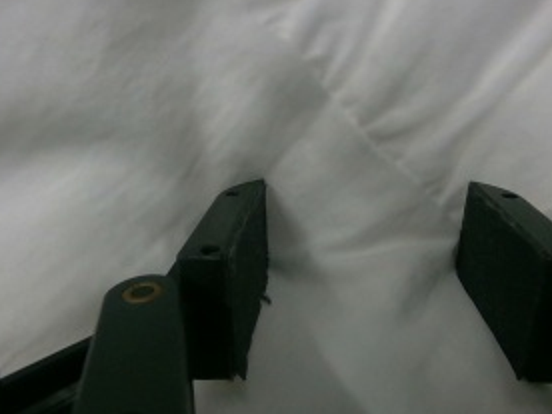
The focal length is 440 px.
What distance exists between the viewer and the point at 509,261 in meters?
0.081

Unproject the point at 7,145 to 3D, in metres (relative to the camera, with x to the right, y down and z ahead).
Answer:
(-0.090, -0.021, 0.156)

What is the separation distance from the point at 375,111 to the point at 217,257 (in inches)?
3.53

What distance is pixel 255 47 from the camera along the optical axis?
0.155 metres

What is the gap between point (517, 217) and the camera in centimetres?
8.3

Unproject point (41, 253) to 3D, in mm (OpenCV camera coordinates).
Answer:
(-67, 13, 132)

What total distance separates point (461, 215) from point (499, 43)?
2.70 inches

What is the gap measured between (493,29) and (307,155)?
3.15 inches

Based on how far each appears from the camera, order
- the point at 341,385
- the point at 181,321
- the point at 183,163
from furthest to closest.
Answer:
the point at 183,163 → the point at 341,385 → the point at 181,321

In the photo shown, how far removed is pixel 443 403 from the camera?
0.308 ft

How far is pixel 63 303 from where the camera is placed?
0.372 feet

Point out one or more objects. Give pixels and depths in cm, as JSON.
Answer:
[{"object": "fabric", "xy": [339, 87], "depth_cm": 14.8}]

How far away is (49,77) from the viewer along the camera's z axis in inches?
6.30

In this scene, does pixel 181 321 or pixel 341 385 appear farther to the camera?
pixel 341 385

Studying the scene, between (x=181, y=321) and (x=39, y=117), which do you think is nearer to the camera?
(x=181, y=321)

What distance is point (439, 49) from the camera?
14.4 cm

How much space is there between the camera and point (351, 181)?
0.454 feet

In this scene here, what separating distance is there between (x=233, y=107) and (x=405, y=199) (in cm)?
6.1
